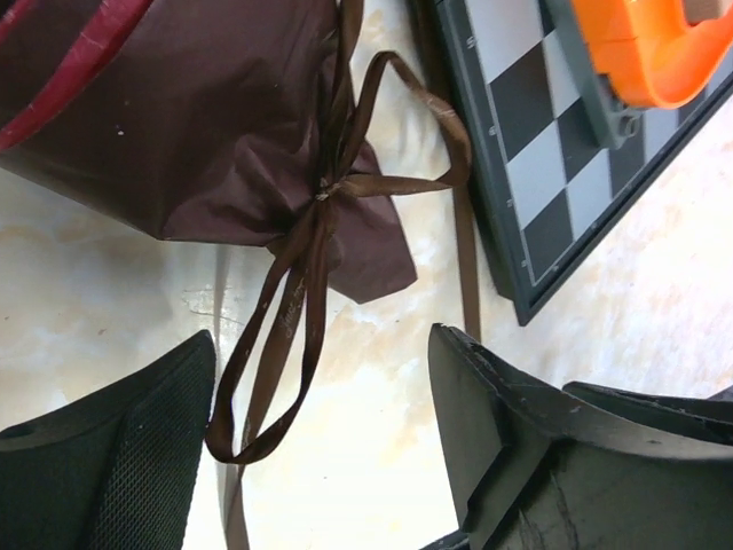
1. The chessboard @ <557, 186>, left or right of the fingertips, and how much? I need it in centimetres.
10.7 centimetres to the right.
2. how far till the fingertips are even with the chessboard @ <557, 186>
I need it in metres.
Around 0.099 metres to go.
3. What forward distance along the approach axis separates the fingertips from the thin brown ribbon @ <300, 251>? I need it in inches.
Estimated 0.6 inches.
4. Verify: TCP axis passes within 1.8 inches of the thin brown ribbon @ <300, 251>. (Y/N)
Y
